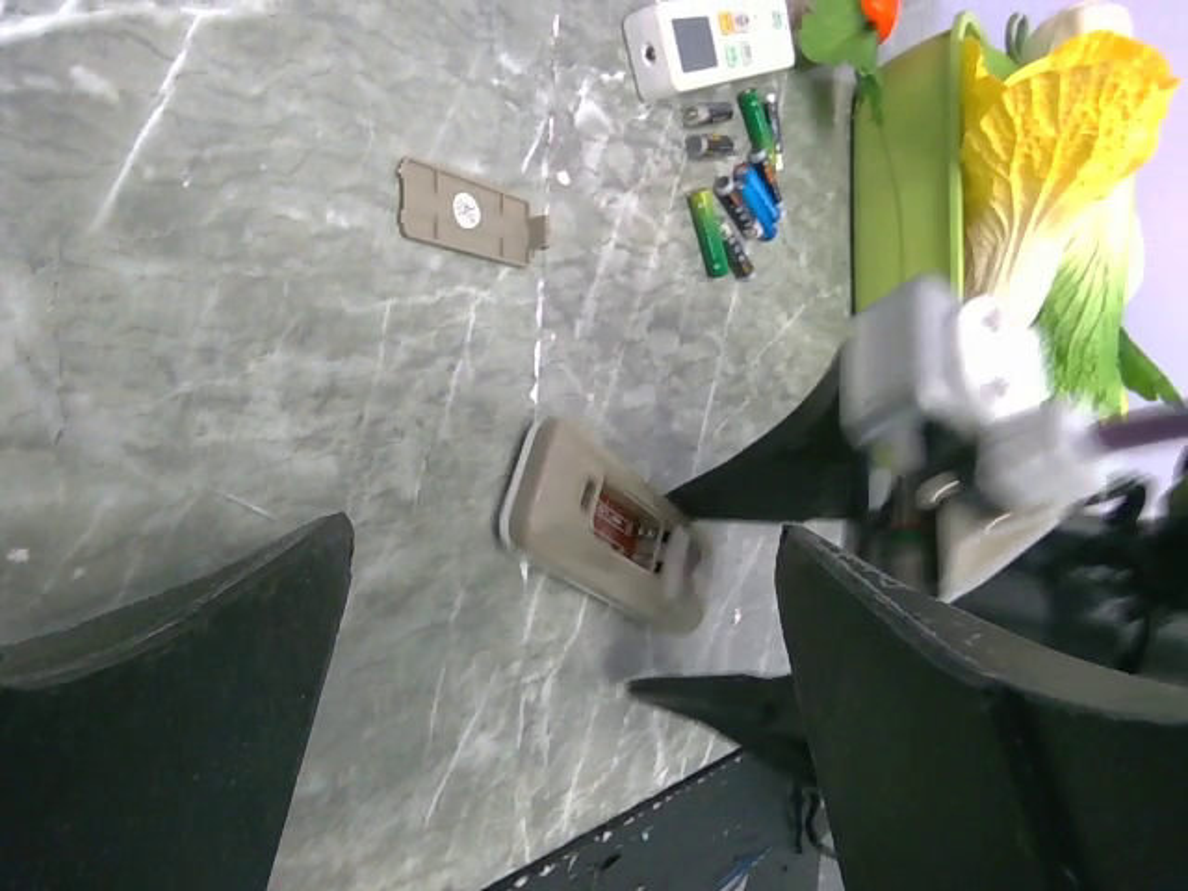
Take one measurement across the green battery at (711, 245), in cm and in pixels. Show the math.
Actual size: about 4.3 cm
Edge pixels: (699, 190), (718, 277)
Size in the image = sqrt((718 - 699)^2 + (277 - 190)^2) = 89 px
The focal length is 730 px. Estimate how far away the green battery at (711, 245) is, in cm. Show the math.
Depth = focal length * actual size / size in the image = 730 * 4.3 / 89 = 35.3 cm
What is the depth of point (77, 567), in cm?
15.0
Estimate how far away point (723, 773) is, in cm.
38.0
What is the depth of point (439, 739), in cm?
22.8
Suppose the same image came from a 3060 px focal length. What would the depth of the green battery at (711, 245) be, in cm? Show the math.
Depth = focal length * actual size / size in the image = 3060 * 4.3 / 89 = 147.8 cm
